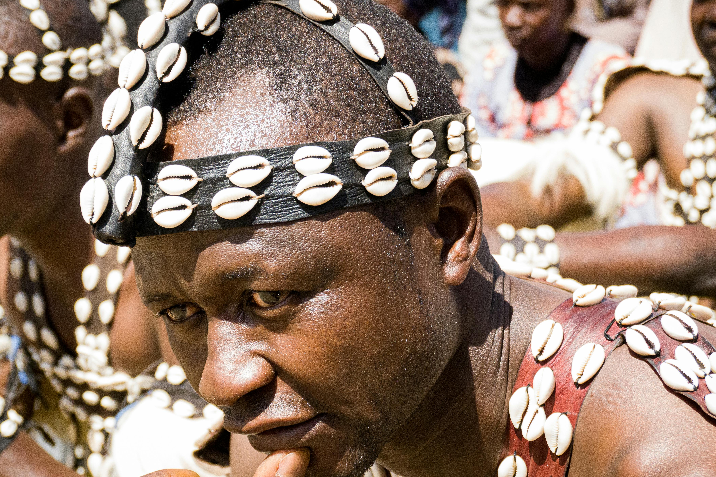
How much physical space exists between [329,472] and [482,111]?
485 centimetres

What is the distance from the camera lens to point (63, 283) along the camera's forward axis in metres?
3.10

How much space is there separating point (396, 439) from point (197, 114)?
0.72 metres

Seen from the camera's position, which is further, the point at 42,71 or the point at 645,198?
the point at 645,198

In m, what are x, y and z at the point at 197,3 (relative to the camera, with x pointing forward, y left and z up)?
(1.55, 0.28, 0.41)

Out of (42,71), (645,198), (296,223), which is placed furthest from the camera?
(645,198)

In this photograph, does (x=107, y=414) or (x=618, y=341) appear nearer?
(x=618, y=341)

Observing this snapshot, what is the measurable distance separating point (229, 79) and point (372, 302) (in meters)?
0.44

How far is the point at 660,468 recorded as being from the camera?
1.38 m

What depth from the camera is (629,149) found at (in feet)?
13.2

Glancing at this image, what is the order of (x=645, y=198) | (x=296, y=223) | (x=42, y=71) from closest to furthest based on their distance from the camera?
(x=296, y=223) → (x=42, y=71) → (x=645, y=198)

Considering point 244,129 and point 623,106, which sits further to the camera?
point 623,106

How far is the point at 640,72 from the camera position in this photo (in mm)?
4238

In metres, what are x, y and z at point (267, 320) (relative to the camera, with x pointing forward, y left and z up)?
(1.45, 0.15, -0.13)

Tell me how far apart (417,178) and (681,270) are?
1677 millimetres

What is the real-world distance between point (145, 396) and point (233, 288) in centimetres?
148

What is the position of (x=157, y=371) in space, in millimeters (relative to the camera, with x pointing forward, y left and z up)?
(2782, 631, -419)

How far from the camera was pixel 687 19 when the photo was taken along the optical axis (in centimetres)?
571

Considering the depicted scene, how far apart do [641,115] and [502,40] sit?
9.83 feet

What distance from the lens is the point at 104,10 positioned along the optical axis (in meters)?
3.16

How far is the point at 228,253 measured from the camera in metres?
1.44

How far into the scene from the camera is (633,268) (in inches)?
113

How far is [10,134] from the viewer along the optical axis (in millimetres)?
2821
